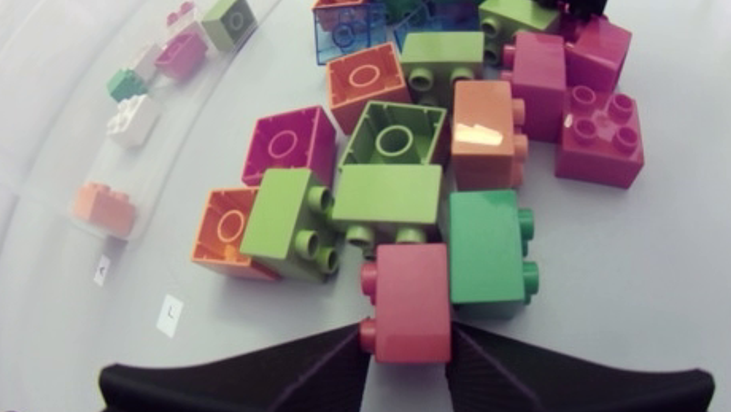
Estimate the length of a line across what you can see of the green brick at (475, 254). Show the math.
Real span ≈ 2.0 cm
Endpoints: (448, 256), (525, 253)
Apparent span = √((525 − 448)² + (256 − 253)²) = 77 px
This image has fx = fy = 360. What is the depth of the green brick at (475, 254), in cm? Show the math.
Distance = focal length × real span ÷ apparent span = 360 × 2.0 ÷ 77 = 9.4 cm
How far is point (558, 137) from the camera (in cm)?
12.6
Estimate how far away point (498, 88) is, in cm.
11.2
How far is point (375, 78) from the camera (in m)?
0.138
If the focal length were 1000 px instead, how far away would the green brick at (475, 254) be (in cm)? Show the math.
Distance = focal length × real span ÷ apparent span = 1000 × 2.0 ÷ 77 = 26.0 cm
